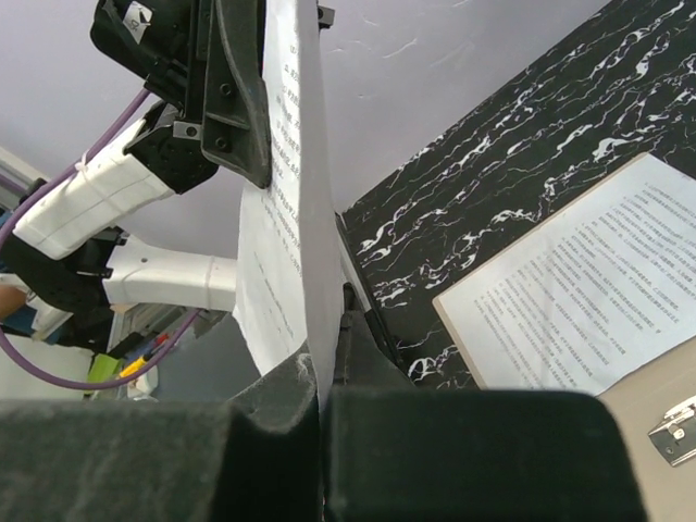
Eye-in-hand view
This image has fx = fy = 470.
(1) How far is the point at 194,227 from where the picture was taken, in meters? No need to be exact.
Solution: About 0.84 meters.
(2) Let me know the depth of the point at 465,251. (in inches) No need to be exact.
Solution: The depth is 24 inches.
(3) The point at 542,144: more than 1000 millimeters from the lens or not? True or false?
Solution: False.
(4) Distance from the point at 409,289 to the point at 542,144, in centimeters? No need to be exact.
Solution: approx 27 centimeters
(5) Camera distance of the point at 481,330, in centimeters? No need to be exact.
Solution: Looks like 53 centimeters.
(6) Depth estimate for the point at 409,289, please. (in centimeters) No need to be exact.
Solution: It's about 64 centimeters away.
